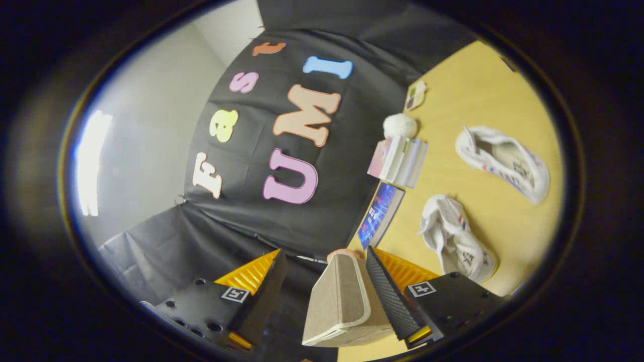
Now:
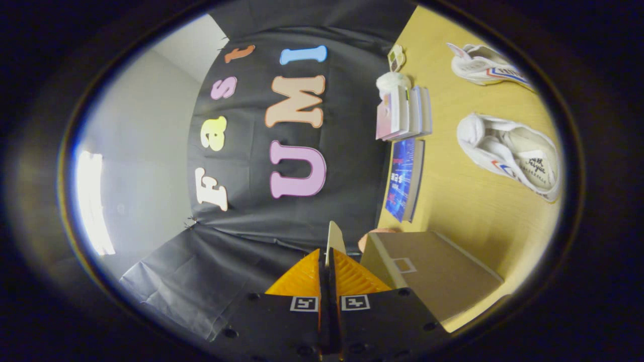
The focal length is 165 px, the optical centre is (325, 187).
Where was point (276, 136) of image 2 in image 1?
[280, 144]
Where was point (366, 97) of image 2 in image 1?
[372, 126]
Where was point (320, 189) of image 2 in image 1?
[307, 201]
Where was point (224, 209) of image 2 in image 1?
[216, 196]
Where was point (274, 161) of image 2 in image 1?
[273, 166]
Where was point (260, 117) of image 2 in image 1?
[270, 123]
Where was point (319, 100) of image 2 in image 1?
[328, 120]
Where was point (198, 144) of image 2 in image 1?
[206, 130]
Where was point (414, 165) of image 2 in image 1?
[388, 210]
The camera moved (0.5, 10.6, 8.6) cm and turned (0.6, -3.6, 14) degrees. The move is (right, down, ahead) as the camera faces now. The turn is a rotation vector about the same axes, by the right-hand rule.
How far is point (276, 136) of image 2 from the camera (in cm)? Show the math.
Same point in image 1: (280, 144)
Lens distortion: too large to triangulate
Depth ≈ 82.5 cm
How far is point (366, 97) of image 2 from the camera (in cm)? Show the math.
Same point in image 1: (372, 126)
Lens distortion: too large to triangulate
Depth ≈ 72.8 cm
